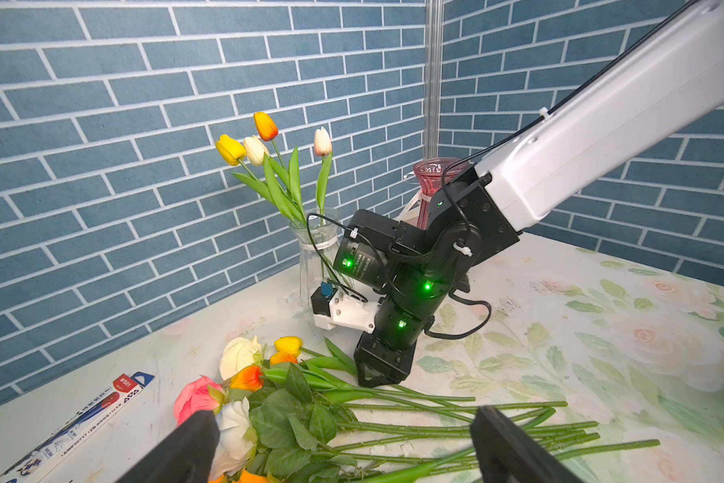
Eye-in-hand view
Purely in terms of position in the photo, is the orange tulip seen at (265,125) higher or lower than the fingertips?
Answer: Higher
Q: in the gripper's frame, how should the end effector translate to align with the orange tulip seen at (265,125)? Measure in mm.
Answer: Left 127 millimeters, up 69 millimeters
